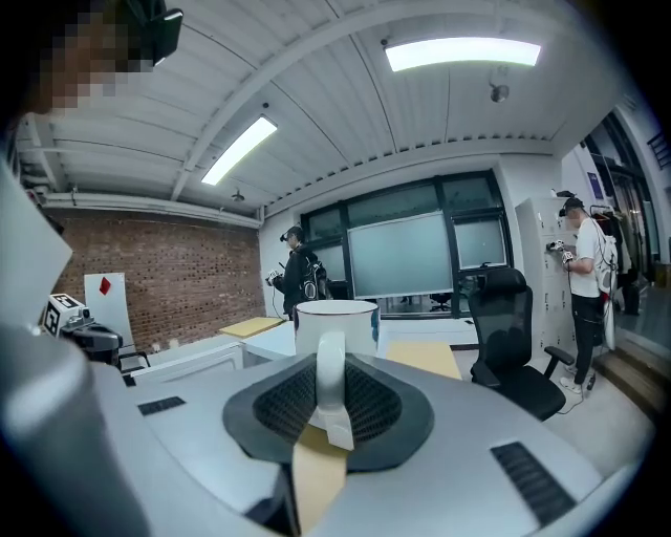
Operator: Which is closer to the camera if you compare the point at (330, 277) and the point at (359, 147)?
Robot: the point at (359, 147)
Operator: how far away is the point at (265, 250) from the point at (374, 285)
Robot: 2.57 meters
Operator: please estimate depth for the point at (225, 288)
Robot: 2.90 meters
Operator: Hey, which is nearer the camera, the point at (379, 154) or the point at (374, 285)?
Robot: the point at (379, 154)
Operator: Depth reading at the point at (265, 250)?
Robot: 3.57 meters
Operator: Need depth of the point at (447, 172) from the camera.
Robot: 1.97 meters
